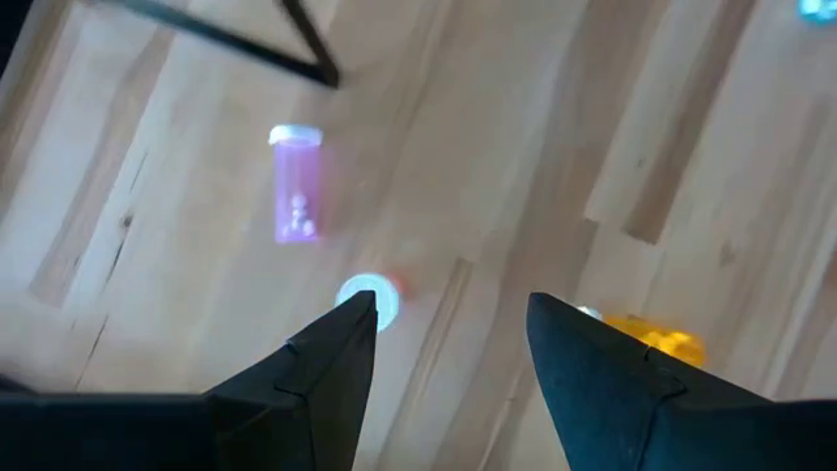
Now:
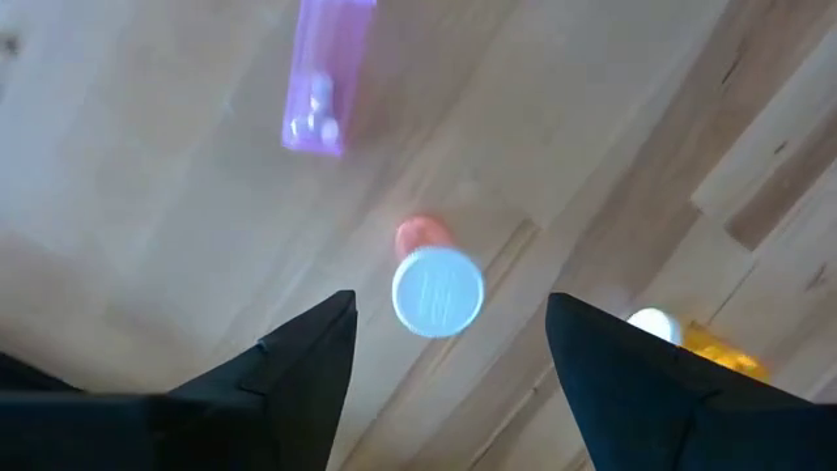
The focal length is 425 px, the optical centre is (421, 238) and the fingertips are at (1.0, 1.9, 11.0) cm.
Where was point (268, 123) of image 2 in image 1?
[269, 232]
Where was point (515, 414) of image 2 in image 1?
[502, 423]
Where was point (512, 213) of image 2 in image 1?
[446, 255]
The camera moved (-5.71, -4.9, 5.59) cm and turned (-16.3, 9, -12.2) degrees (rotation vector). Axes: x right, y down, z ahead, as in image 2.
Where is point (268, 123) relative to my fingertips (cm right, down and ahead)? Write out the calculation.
In image 1: (269, 232)
Lens distortion: small
With the camera's turn undone = (269, 232) rotated by (16.3, -9, 12.2) degrees = (196, 57)
Disparity in x = 196 − 268 = -72 px
Pixels from centre = 196 − 421 = -225 px
Depth = (focal length × move right − pixels from centre × move ahead) ÷ disparity = (425 × (-5.71) − (-225) × 5.59) ÷ (-72) = (-2426.75 − (-1257.75)) ÷ (-72) = -1169 ÷ (-72) = 16.2 cm
Right of the camera = (x − centre x) × depth ÷ focal length = (268 − 421) × 16.2 ÷ 425 = -5.8 cm
Down from the camera = (y − centre y) × depth ÷ focal length = (123 − 238) × 16.2 ÷ 425 = -4.4 cm
Offset = (right, down, depth) − fingertips = (-5.8, -4.4, 16.2) − (1.0, 1.9, 11.0) = (-6.8, -6.3, 5.2) cm
Between the fingers? no
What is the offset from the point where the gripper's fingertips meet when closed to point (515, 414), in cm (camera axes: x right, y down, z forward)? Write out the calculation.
In image 1: (502, 423)
Lens distortion: small
With the camera's turn undone = (502, 423) rotated by (16.3, -9, 12.2) degrees = (406, 296)
Disparity in y = 296 − 414 = -118 px
Pixels from centre = 296 − 238 = 58 px
Depth = (focal length × move down − pixels from centre × move ahead) ÷ disparity = (425 × (-4.9) − 58 × 5.59) ÷ (-118) = (-2082.5 − 324.22) ÷ (-118) = -2406.72 ÷ (-118) = 20.4 cm
Right of the camera = (x − centre x) × depth ÷ focal length = (515 − 421) × 20.4 ÷ 425 = 4.5 cm
Down from the camera = (y − centre y) × depth ÷ focal length = (414 − 238) × 20.4 ÷ 425 = 8.4 cm
Offset = (right, down, depth) − fingertips = (4.5, 8.4, 20.4) − (1.0, 1.9, 11.0) = (3.5, 6.5, 9.4) cm
Between the fingers? no
